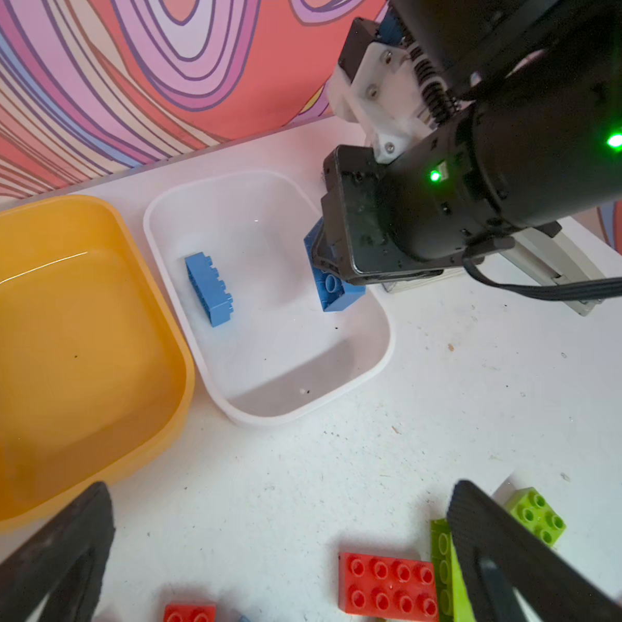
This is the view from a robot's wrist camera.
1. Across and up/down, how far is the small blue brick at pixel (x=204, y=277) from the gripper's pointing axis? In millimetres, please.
left by 71 millimeters / down by 39 millimeters
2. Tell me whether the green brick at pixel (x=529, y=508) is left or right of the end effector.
right
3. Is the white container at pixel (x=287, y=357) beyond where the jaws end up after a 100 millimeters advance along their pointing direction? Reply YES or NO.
YES
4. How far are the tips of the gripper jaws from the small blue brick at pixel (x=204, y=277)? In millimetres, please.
261 millimeters
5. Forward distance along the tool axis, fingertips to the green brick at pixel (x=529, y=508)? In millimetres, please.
110 millimeters
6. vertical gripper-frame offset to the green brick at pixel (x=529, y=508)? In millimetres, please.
down by 162 millimeters
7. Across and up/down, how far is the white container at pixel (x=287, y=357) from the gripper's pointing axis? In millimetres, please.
right by 8 millimeters / down by 103 millimeters
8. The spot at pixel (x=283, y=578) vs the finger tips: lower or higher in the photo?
lower
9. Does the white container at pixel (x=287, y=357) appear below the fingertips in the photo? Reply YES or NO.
NO
